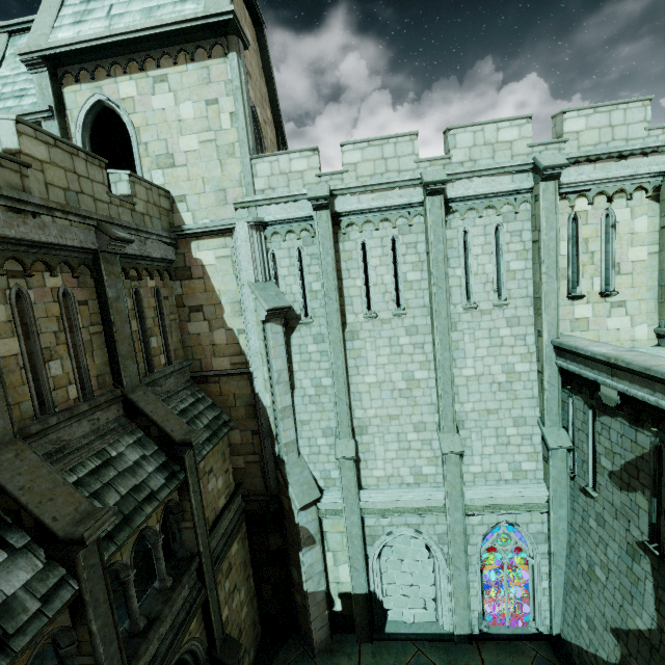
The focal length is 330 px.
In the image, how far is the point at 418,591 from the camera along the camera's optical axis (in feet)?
40.1

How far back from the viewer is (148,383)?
30.5 ft

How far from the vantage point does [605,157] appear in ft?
31.3

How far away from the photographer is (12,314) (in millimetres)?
6008

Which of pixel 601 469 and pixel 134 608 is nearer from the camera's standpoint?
pixel 134 608

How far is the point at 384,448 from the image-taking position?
447 inches

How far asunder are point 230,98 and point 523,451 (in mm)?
14678

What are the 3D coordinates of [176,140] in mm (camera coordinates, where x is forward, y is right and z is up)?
(10719, -5041, 6180)

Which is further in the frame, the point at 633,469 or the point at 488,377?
the point at 488,377

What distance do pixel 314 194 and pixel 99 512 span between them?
29.2ft

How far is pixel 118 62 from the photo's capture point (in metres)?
10.5

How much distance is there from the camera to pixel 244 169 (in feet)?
34.8

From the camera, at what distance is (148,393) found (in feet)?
28.6

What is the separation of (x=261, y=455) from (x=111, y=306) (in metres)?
6.99

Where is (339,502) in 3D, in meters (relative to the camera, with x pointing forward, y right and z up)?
(11.36, 0.23, -5.80)

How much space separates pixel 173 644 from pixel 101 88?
1568 centimetres

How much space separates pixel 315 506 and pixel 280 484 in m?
1.41

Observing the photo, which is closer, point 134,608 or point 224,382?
point 134,608

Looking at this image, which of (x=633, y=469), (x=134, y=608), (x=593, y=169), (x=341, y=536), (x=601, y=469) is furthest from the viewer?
(x=341, y=536)

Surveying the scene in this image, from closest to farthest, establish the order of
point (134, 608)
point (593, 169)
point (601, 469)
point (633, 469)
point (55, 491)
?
point (55, 491), point (134, 608), point (633, 469), point (601, 469), point (593, 169)

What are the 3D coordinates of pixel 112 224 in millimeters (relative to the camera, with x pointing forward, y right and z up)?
(8164, -5396, 2641)

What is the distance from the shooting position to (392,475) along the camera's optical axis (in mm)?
11391

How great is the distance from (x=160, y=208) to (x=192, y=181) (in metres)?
1.41
